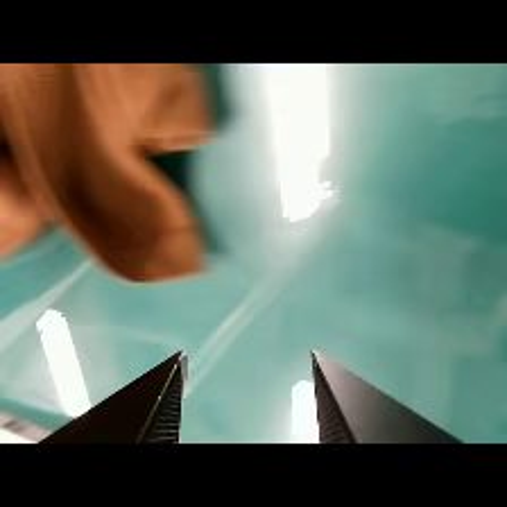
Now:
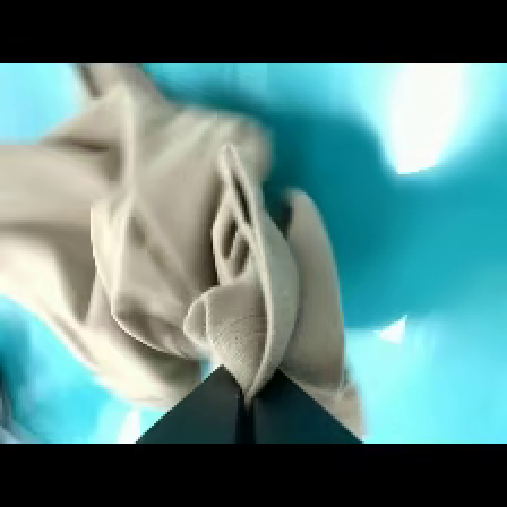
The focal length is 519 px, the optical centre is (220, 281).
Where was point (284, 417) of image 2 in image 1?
on the gripper
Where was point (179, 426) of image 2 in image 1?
on the gripper
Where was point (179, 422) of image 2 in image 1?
on the gripper
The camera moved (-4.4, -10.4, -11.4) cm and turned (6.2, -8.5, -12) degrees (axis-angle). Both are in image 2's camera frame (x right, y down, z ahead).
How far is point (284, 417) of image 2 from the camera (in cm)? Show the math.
In image 1: it moves with the camera, so can't triangulate
Depth ≈ 11.7 cm
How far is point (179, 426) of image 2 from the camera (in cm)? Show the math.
In image 1: it moves with the camera, so can't triangulate
Depth ≈ 11.4 cm
